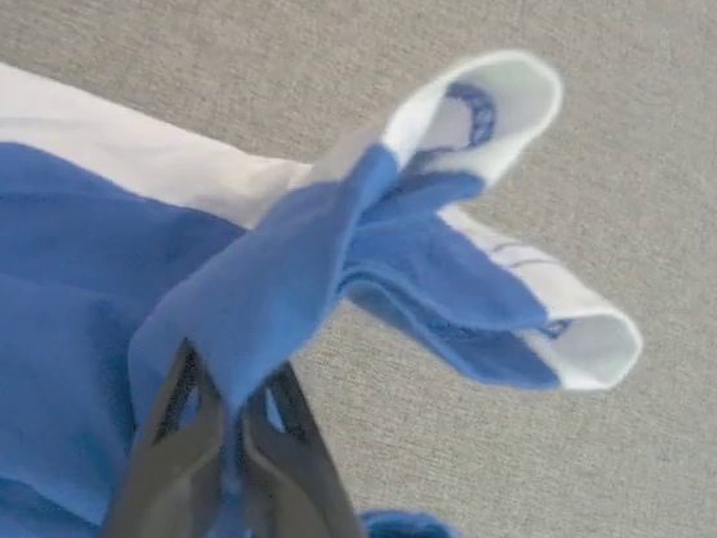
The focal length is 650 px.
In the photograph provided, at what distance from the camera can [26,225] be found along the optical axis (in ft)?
0.528

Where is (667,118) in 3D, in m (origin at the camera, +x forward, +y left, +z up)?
(0.294, -0.122, 0.061)

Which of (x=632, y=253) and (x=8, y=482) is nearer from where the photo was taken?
(x=8, y=482)

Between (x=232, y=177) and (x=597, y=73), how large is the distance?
0.529 ft

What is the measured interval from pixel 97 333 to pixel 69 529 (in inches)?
2.23

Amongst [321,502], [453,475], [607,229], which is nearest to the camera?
[321,502]

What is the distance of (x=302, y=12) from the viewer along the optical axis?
21.8 cm

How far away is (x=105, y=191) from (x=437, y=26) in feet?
0.447

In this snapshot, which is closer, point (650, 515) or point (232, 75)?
point (232, 75)

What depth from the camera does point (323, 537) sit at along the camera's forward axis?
0.068 metres

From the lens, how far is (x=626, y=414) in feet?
0.907

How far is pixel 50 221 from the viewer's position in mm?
163

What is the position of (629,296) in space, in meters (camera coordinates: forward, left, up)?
(0.278, -0.102, -0.011)

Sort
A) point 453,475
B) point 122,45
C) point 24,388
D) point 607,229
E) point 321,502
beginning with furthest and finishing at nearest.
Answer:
point 607,229 > point 453,475 > point 122,45 > point 24,388 > point 321,502

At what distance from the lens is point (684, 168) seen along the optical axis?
29.6cm

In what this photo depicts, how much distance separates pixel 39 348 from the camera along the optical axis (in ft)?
0.502

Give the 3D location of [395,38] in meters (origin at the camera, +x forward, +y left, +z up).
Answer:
(0.234, -0.012, 0.080)

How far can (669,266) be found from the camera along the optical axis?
28.8 cm

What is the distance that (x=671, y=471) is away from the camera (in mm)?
290

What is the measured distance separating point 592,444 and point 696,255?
0.295 feet

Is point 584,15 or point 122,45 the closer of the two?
point 122,45

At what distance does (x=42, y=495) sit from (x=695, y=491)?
260 mm

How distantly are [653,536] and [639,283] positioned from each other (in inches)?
4.01
